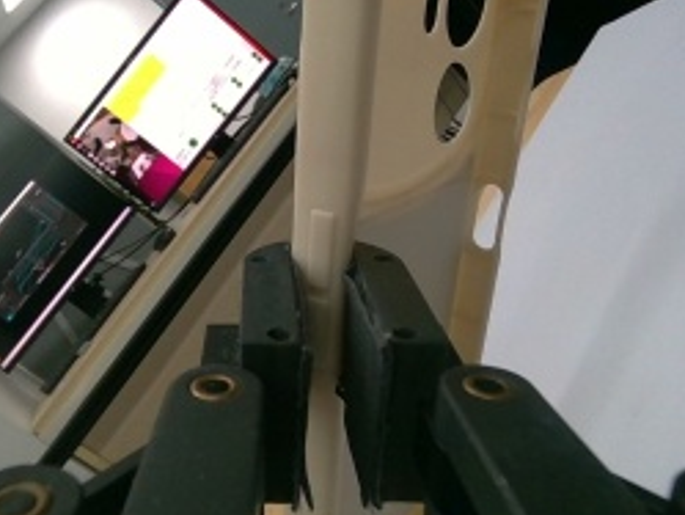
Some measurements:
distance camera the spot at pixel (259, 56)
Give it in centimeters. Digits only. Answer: 181.5
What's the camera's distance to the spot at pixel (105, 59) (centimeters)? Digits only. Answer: 399.8
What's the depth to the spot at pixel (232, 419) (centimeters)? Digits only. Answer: 6.5
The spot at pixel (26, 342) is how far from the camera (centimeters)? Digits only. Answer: 161.9
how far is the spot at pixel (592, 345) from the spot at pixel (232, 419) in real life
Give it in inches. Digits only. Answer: 11.7
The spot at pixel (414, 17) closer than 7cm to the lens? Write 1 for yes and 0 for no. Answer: 0
